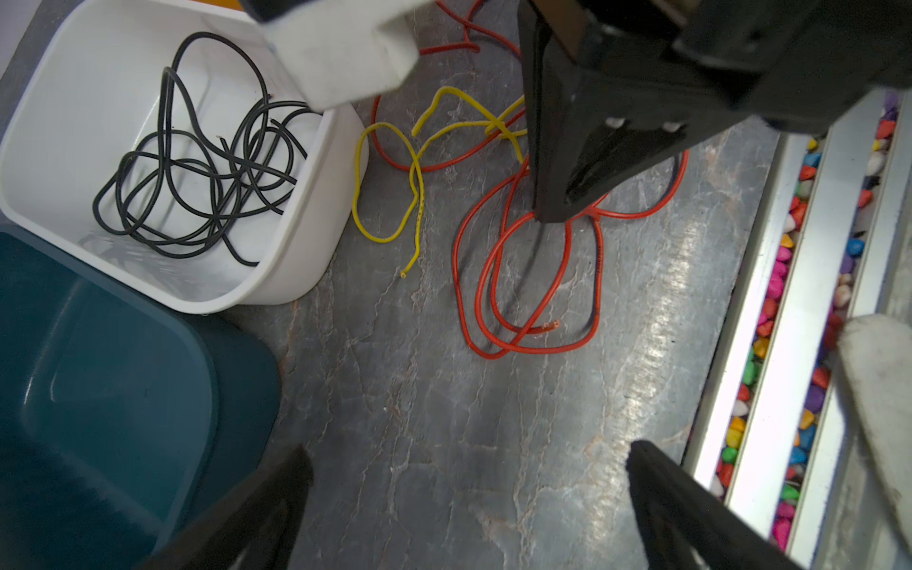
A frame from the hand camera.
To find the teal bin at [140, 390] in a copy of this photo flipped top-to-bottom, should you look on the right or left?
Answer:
left
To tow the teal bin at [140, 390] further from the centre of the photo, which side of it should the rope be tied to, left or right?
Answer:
left
